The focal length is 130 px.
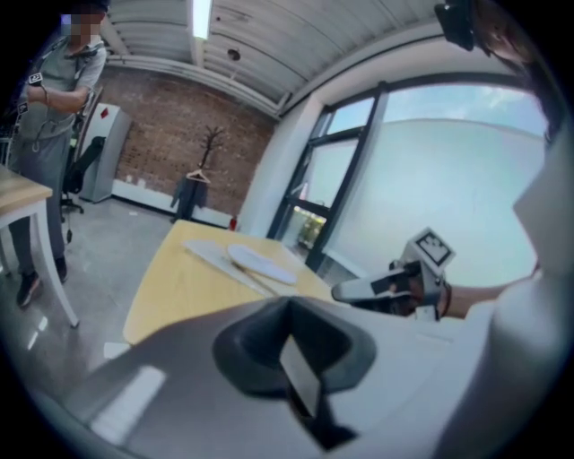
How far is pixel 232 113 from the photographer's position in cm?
197.2

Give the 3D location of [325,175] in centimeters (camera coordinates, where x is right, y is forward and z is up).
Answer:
(43.5, 149.9, 64.4)

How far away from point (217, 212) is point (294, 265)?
7.929 ft

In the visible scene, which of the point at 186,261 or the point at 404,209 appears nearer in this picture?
the point at 186,261

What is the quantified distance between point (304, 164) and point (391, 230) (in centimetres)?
138.4

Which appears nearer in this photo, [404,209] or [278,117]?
[404,209]

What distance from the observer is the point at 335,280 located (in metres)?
1.071

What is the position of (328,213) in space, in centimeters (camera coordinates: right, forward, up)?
(32.9, 106.6, 12.9)

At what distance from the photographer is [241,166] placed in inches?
95.25

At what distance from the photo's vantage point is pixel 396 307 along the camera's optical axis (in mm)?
146

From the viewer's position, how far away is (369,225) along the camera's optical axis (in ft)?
2.965

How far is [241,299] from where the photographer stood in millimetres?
304

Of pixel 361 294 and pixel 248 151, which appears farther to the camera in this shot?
pixel 248 151

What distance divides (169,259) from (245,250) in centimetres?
24.7

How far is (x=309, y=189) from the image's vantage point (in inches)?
67.03

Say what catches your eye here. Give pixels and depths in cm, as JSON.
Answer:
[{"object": "bare coat stand", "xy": [210, 143], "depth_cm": 183.7}]

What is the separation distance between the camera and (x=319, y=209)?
1211 millimetres

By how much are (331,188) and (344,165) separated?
0.929 ft
